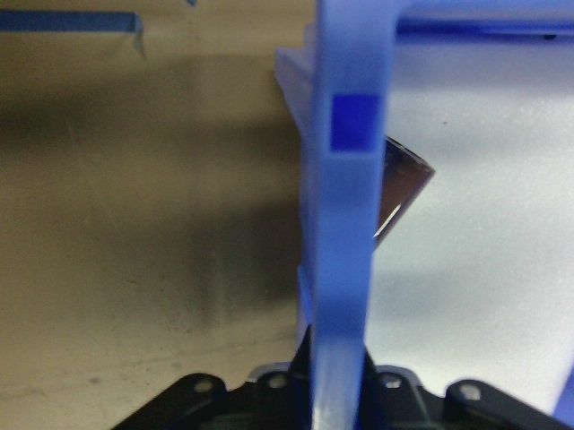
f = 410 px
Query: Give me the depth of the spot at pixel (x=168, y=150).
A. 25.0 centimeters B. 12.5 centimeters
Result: A.
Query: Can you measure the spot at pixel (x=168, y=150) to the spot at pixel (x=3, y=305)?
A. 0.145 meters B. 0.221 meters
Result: A.
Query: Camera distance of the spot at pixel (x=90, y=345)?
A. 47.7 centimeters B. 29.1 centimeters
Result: B.
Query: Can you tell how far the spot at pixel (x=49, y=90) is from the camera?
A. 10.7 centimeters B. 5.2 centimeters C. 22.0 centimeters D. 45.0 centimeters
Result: C.
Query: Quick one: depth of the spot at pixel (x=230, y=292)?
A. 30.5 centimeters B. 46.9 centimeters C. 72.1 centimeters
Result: A.
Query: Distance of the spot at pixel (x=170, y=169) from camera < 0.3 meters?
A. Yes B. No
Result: A.
